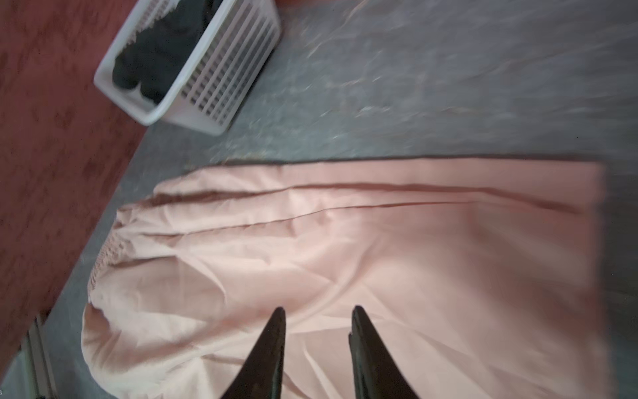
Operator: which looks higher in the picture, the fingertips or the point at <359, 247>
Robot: the point at <359, 247>
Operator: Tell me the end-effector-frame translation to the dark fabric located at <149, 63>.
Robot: left 22.2cm, up 9.9cm, forward 29.0cm
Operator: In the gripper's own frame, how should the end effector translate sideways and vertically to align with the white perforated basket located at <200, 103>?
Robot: left 14.8cm, up 5.4cm
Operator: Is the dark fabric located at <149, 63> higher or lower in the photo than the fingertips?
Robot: higher
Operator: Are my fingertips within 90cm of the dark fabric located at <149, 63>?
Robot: yes
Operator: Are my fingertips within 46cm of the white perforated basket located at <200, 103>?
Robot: yes
